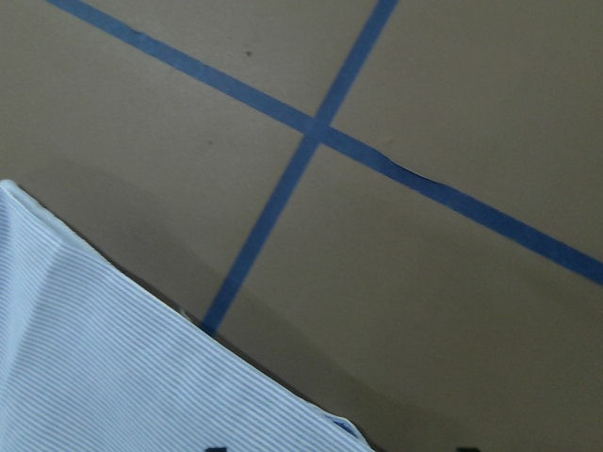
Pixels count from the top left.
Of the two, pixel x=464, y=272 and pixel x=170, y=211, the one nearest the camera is pixel x=464, y=272.
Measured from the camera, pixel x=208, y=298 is 241 millimetres away.
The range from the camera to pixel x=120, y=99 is 263 millimetres.
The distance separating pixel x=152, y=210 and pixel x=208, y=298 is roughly 62 millimetres.
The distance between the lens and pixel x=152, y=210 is 253 millimetres.
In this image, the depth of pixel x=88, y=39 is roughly 271 millimetres.
